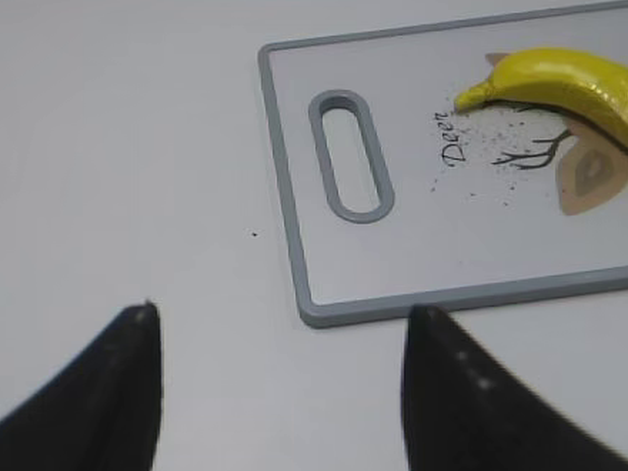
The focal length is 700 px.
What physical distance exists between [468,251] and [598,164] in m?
0.104

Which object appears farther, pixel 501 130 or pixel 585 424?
pixel 501 130

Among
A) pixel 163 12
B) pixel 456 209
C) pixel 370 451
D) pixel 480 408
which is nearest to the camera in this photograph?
pixel 480 408

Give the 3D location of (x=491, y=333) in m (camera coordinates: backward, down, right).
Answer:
(-0.378, 0.050, 0.092)

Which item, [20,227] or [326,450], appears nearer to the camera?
[326,450]

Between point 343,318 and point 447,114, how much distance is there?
6.43 inches

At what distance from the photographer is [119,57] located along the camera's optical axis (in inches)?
20.01

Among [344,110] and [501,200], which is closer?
[501,200]

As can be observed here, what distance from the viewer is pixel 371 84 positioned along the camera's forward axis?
18.80 inches

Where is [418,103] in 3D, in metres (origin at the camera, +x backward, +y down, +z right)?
(-0.466, -0.088, 0.070)

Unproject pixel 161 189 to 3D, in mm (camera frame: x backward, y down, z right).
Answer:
(-435, -29, -96)

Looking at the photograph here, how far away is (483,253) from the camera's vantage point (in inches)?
15.66

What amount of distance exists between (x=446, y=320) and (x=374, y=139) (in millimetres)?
338

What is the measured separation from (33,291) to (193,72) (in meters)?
0.195

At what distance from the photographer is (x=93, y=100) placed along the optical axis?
0.482 meters

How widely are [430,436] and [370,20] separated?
1.501 feet

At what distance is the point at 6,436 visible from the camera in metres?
0.079

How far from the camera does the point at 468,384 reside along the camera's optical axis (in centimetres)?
9.4

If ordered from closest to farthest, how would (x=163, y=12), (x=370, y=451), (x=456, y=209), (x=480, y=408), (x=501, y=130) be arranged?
1. (x=480, y=408)
2. (x=370, y=451)
3. (x=456, y=209)
4. (x=501, y=130)
5. (x=163, y=12)

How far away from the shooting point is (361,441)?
0.346 metres

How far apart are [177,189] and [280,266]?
8.7cm

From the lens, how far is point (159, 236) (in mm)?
414

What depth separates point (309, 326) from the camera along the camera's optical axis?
1.248 feet
